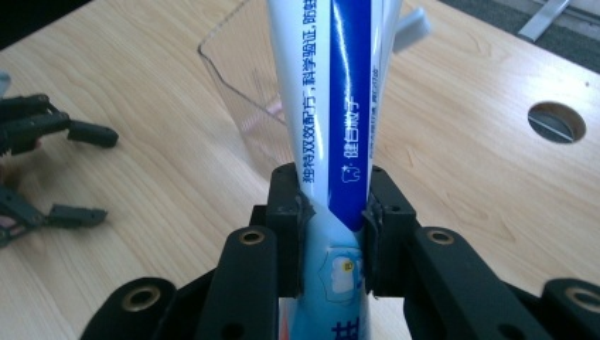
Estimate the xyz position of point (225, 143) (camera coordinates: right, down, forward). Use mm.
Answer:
(-74, -26, 308)

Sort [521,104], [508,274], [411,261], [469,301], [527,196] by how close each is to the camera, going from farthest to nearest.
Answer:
1. [521,104]
2. [527,196]
3. [508,274]
4. [411,261]
5. [469,301]

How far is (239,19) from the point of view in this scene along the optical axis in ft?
0.763

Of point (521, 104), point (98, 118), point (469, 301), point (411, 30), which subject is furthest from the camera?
point (98, 118)

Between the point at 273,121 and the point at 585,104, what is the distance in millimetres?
315

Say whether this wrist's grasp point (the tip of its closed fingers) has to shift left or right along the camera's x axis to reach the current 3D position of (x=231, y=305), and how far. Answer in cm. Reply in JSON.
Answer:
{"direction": "left", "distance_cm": 2.0}

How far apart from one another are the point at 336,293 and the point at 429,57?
13.23 inches

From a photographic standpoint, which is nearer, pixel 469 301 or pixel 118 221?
pixel 469 301

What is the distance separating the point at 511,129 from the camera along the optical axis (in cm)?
29.5

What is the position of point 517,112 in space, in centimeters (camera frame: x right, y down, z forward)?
(21.6, -5.7, 30.3)

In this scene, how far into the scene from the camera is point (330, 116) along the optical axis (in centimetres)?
7.6

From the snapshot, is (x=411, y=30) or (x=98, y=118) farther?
(x=98, y=118)

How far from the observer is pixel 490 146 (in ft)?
0.944

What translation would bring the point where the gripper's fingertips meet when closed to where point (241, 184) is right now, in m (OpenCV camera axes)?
(-0.063, 0.008, 0.173)

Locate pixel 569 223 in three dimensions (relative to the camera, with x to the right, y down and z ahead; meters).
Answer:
(0.222, 0.044, 0.251)

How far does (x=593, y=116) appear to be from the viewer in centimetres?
29.6

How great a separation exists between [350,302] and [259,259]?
33 millimetres

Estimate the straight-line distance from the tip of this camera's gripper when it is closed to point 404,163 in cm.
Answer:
19.4

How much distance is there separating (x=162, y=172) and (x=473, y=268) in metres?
0.292

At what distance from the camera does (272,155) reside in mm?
284

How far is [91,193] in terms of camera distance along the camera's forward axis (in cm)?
29.3

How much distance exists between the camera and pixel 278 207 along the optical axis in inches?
3.00

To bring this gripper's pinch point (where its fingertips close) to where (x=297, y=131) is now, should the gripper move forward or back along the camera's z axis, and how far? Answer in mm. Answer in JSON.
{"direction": "back", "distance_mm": 33}

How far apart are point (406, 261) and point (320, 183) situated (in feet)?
0.094

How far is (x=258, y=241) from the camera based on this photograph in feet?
0.227

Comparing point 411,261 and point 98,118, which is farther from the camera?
point 98,118

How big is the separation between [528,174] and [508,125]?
0.054 metres
